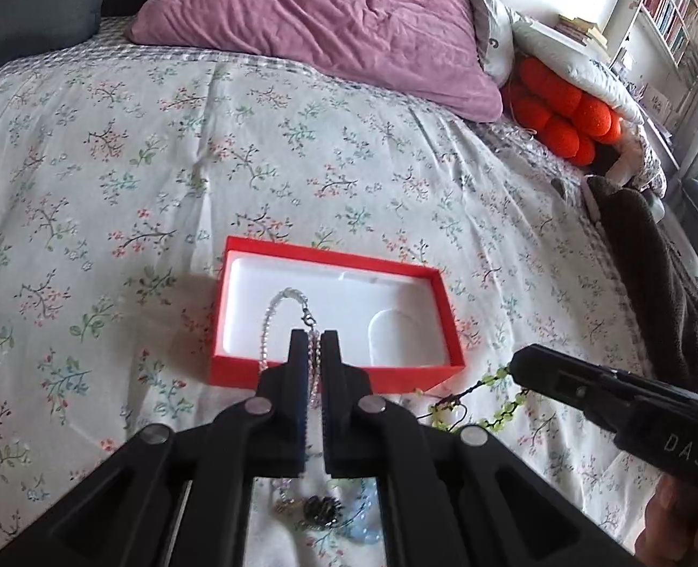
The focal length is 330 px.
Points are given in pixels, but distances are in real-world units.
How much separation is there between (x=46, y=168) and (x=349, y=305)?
36.3 cm

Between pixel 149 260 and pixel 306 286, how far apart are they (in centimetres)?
13.3

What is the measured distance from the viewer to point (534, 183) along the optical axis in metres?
0.549

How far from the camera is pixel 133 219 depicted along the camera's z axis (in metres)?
0.245

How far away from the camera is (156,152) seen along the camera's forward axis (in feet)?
0.957

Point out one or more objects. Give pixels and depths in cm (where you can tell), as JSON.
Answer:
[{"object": "red box", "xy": [337, 259], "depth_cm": 25.6}, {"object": "pale blue beaded bracelet", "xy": [364, 527]}, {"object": "orange cushion", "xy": [560, 124], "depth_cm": 71.5}, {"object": "floral bedspread", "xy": [57, 188], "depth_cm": 22.6}, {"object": "green strand", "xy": [439, 414]}, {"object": "brown blanket", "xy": [650, 269]}]

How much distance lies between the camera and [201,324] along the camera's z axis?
0.231 m

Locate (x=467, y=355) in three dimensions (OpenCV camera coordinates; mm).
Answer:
(118, 72, 308)

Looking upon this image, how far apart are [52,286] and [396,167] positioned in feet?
1.341

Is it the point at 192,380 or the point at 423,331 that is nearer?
the point at 192,380

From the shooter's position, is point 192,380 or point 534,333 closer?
point 192,380

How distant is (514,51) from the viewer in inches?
28.39

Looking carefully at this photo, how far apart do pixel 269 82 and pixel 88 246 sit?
0.324m

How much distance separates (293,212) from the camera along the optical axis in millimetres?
322

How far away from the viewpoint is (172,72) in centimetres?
33.2

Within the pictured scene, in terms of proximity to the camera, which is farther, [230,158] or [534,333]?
[534,333]

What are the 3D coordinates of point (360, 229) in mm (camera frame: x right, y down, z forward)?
(12, -56, 343)

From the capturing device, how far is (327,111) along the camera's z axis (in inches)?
15.74
